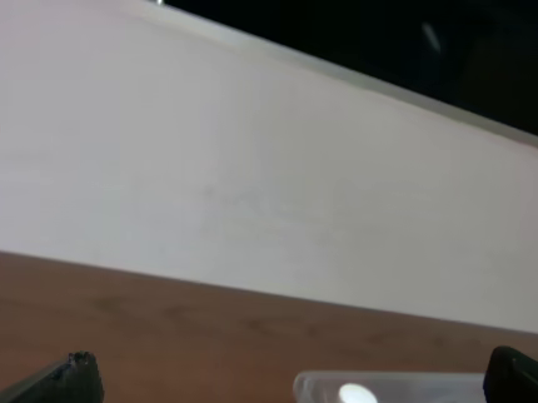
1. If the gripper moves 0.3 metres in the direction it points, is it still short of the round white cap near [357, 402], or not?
No
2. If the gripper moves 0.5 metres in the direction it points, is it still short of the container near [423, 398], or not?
No
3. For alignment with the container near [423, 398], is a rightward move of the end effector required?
Yes
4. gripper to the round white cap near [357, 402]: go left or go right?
Right
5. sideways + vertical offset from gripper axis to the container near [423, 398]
0.135 metres right / 0.248 metres down
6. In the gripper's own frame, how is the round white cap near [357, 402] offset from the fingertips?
0.053 metres right / 0.167 metres down / 0.133 metres forward
